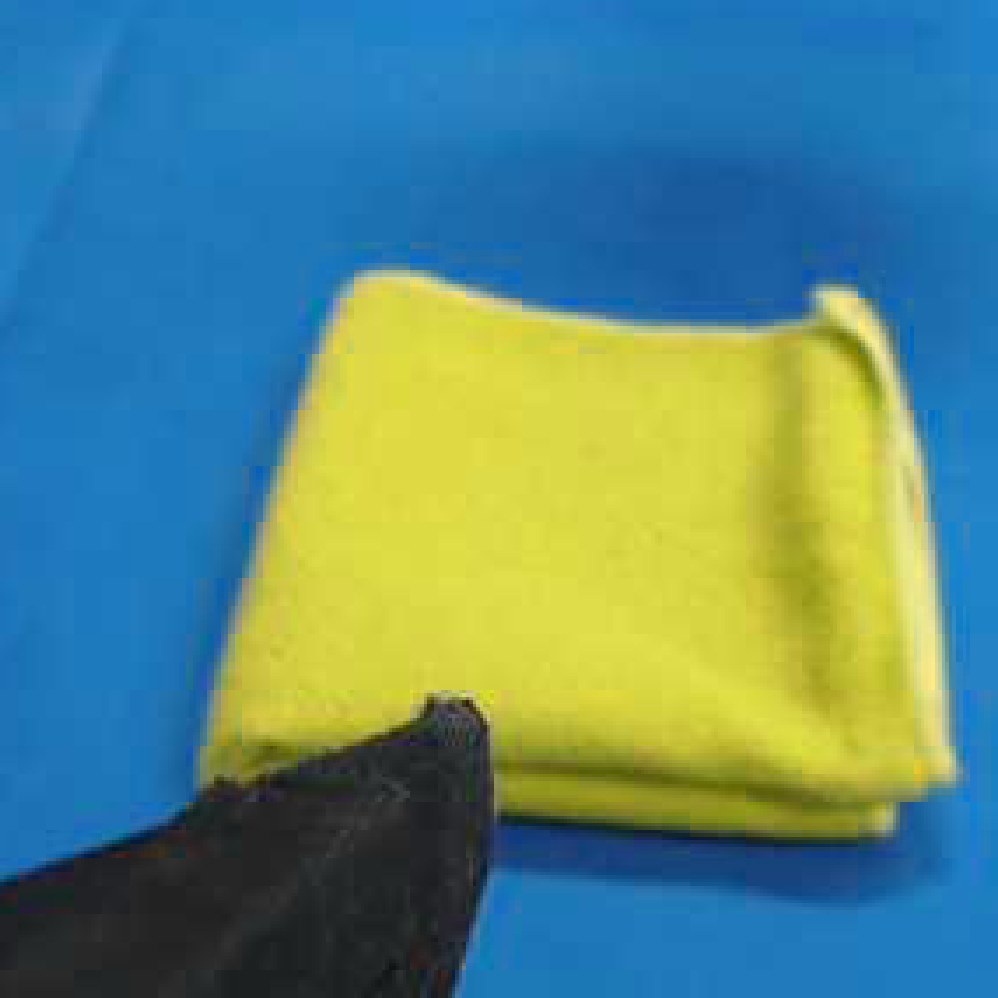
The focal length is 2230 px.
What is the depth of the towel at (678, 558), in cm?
47.2
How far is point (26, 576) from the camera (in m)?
0.49
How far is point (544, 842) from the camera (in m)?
0.45
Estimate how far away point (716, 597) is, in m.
0.47
